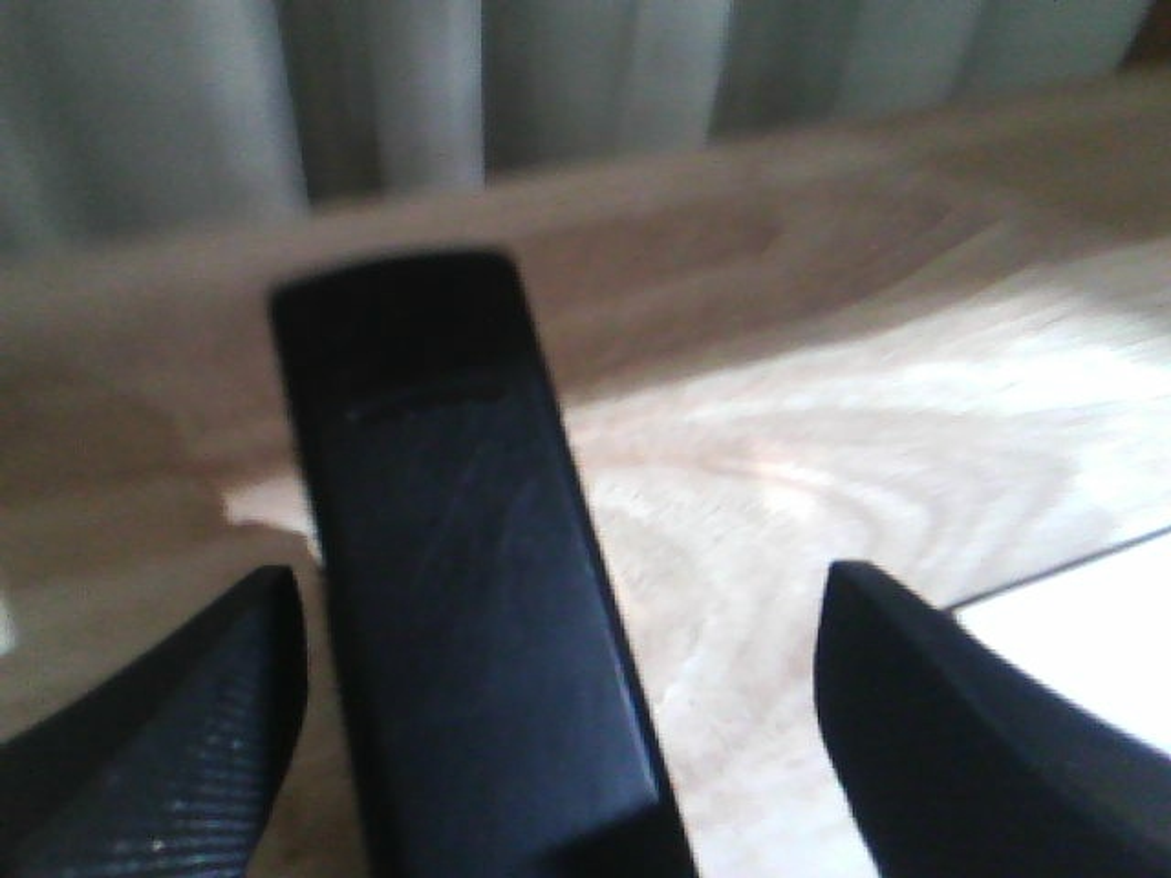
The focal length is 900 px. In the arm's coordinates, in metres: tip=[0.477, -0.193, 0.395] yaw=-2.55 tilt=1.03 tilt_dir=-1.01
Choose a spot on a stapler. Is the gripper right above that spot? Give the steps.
Stapler: pixel (458, 551)
Where the gripper would land: (562, 634)
Error right in the picture: about -0.015 m
Error up in the picture: about 0.011 m
Picture right, in the arm's axes = (cos(yaw), sin(yaw)) = (cos(-2.55), sin(-2.55)) = (-0.830, -0.558)
Picture up, in the arm's axes = (-sin(yaw), cos(yaw)) = (0.558, -0.830)
Move = error right * picture right + error up * picture up = -0.015 * (-0.830, -0.558) + 0.011 * (0.558, -0.830) = (0.019, -0.001) m
Goal = tip + move = (0.477, -0.193) + (0.019, -0.001) = (0.496, -0.194) m
Distance to move = sqrt(0.019^2 + (-0.001)^2) = 0.019 m
Lined up (within 0.02 m)? 0.019 < 0.02, so yes
